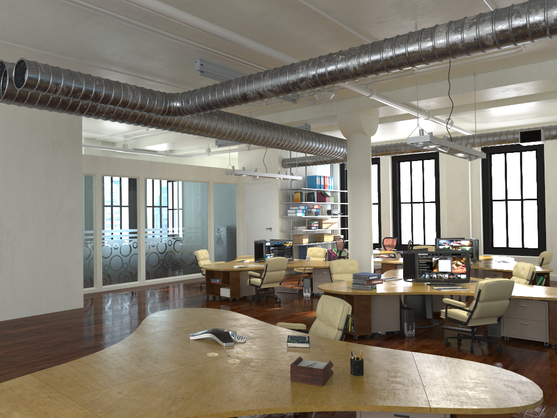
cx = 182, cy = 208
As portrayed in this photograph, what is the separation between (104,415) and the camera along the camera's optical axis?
283 centimetres

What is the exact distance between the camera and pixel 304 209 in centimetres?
1568

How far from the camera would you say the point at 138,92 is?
6.56m

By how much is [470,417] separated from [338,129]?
449 inches

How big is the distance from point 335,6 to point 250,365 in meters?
4.46

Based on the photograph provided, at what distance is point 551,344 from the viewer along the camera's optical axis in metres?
6.71

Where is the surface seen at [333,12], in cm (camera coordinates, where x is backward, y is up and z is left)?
(-604, 246, -189)

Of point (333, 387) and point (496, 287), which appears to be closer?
point (333, 387)

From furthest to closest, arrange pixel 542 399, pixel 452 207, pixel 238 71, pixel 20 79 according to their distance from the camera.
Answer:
pixel 452 207
pixel 238 71
pixel 20 79
pixel 542 399

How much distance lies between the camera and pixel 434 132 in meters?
15.0

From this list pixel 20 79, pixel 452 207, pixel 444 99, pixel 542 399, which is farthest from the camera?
pixel 452 207

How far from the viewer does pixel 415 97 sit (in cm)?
954

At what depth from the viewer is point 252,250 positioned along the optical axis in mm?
16314

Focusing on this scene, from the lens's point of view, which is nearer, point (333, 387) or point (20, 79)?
point (333, 387)

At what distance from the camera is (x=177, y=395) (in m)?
3.12

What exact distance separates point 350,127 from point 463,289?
452 centimetres

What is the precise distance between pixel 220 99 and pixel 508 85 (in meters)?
5.63

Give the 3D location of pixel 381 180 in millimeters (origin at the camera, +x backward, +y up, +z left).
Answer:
(-16919, 1002, -6976)

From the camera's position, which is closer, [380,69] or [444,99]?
[380,69]

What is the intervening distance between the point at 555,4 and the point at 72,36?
17.8 ft

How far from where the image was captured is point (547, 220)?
1361 cm

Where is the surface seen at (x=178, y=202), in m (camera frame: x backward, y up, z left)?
(-14.61, 0.19, 0.10)

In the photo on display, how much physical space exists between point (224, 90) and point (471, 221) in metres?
12.1
